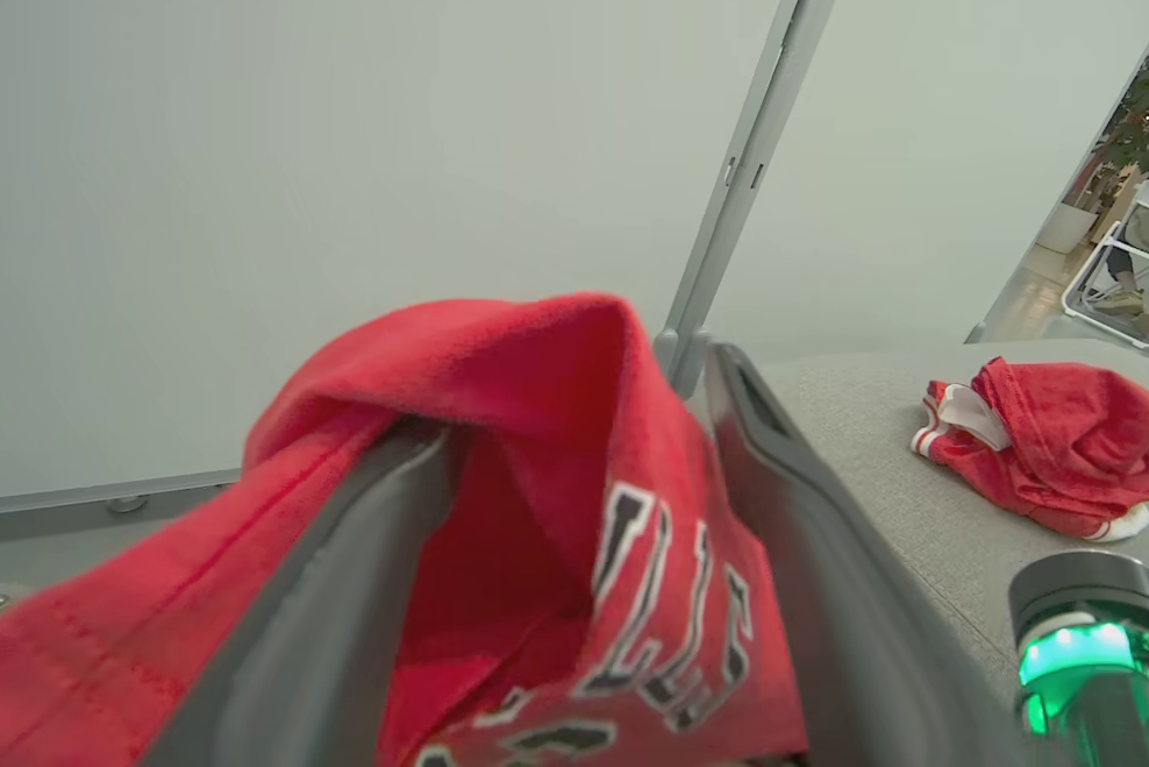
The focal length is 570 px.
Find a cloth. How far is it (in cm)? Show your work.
Position in the image: (1054, 433)
Edge pixels: (1015, 512), (1079, 363)
Apparent span = √((1079 - 1015)² + (512 - 363)²) = 162 px
Real span ≈ 11.7 cm
Distance = focal length × real span / apparent span = 570 × 11.7 / 162 = 41.2 cm
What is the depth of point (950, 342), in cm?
134.7
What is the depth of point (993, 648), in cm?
34.1
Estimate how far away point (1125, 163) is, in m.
3.711
